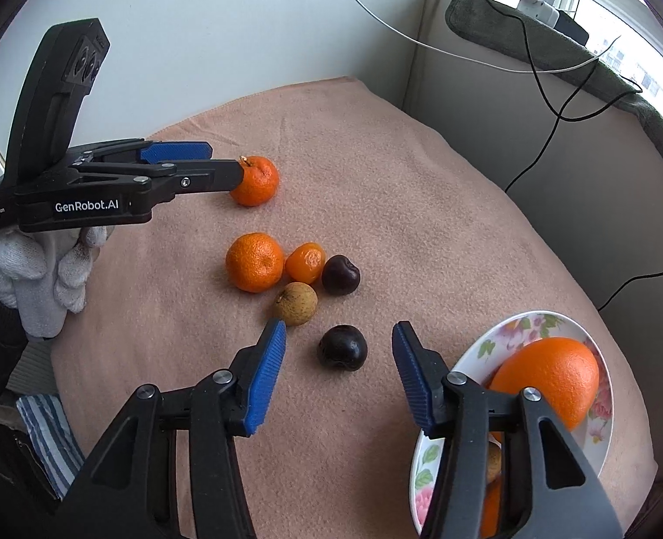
I'm wondering how far the small orange fruit at (x=305, y=262) is from the dark cherry at (x=342, y=348).
1: 5.7 centimeters
2: 3.7 centimeters
1
How much distance lies between the floral plate at (x=548, y=319) and the brown longan at (x=296, y=303), point to point?
1: 8.2 centimeters
2: 4.1 centimeters
3: 32.5 centimeters
4: 16.3 centimeters
4
Compared with the small orange fruit at (x=305, y=262), is the large orange at (x=548, y=379) closer to the camera?
1: Yes
2: No
1
How far would I have to move to get from the peach towel at (x=422, y=201) to the large orange at (x=548, y=379) in a straight line?
1: 16.7 centimeters
2: 11.9 centimeters
3: 6.1 centimeters
4: 8.5 centimeters
1
